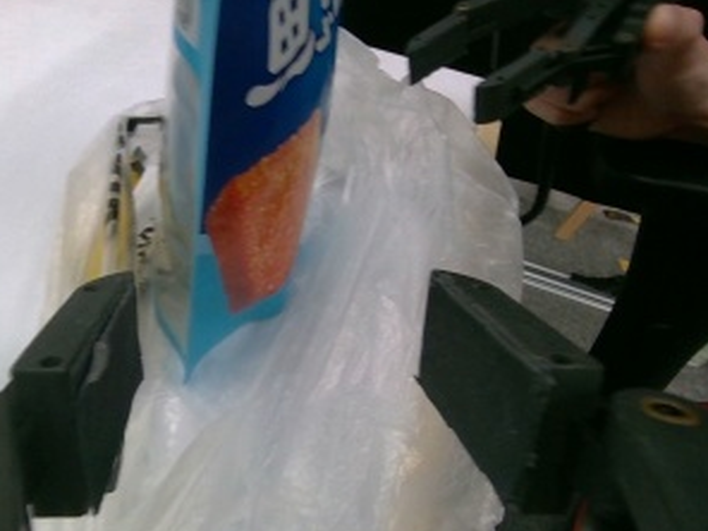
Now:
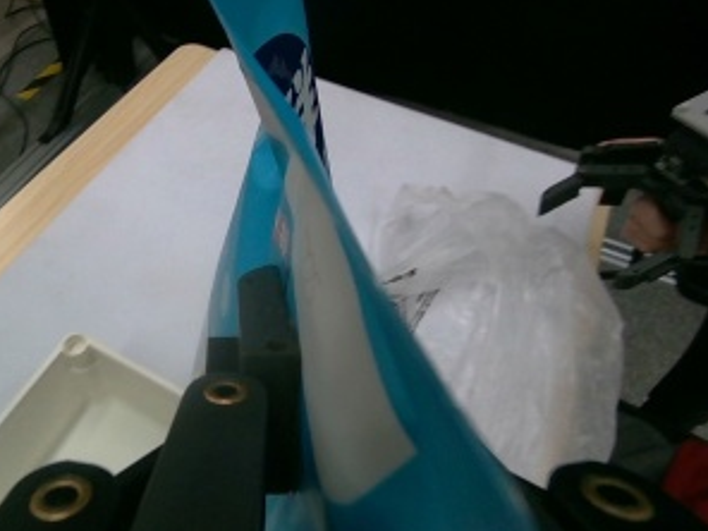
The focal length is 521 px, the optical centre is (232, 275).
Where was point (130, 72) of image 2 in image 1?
hidden
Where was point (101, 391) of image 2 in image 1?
out of view
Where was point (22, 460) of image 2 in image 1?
out of view
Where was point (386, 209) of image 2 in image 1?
hidden
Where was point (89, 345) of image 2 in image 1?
out of view
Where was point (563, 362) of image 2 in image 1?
[440, 251]
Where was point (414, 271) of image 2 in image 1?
hidden
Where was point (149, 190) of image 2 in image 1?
out of view
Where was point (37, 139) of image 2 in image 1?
out of view
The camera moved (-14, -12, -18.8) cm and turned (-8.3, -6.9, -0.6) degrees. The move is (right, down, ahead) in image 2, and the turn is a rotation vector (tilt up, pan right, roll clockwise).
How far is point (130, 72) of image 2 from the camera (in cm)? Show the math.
Match in image 1: hidden, so can't triangulate
Depth by eye ≈ 172.9 cm
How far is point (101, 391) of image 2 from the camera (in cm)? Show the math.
Match in image 1: out of view, so can't triangulate
Depth by eye ≈ 42.1 cm
